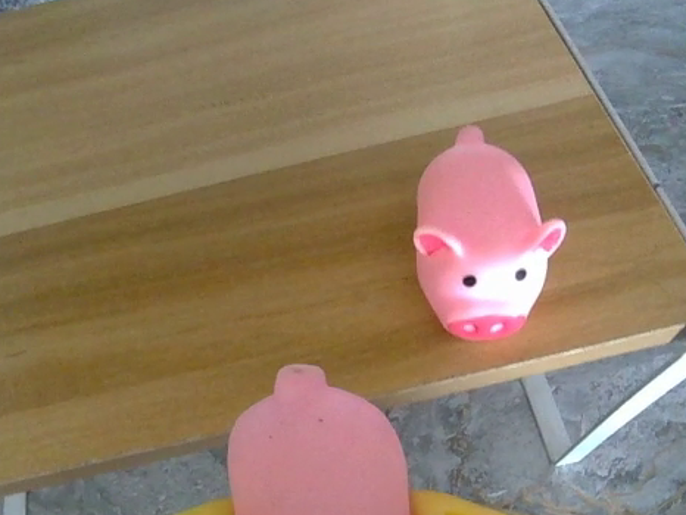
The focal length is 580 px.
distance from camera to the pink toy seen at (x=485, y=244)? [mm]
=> roughly 127 mm
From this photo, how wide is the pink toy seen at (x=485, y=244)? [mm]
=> roughly 39 mm
